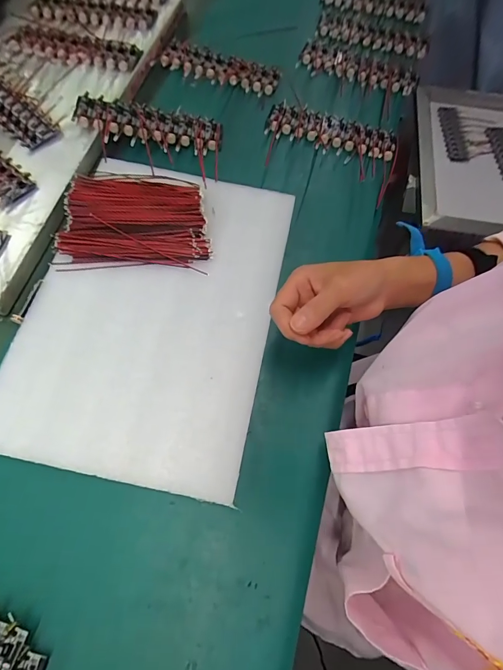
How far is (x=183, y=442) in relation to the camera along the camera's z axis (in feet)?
1.001

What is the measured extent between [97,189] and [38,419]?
9.18 inches

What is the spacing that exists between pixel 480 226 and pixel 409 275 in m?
0.546

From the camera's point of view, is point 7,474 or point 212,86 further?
point 212,86

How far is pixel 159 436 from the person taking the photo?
12.04 inches

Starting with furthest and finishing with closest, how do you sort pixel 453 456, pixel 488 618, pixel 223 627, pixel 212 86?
pixel 212 86 → pixel 223 627 → pixel 453 456 → pixel 488 618

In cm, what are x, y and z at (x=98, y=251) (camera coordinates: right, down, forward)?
(-14.8, -8.2, 36.5)

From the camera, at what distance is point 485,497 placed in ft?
0.625

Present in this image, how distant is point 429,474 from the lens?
0.709ft

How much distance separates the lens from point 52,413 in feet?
1.011

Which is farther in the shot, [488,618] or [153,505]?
[153,505]

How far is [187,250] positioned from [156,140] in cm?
15.1

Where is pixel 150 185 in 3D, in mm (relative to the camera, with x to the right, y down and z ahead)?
(-106, -157, 392)

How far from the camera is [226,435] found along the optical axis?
0.309m

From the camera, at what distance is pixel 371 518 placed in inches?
9.30

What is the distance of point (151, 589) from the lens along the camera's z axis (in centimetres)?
27.8

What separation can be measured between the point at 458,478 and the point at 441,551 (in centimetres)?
3.8

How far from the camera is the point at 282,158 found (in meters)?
0.441

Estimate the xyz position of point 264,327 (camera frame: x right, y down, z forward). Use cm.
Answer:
(1.2, -0.7, 35.3)

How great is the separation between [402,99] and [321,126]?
0.442 feet

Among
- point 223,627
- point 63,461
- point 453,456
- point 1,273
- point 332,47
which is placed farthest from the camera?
point 332,47

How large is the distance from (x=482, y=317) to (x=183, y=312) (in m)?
0.241

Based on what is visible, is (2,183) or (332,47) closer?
(2,183)
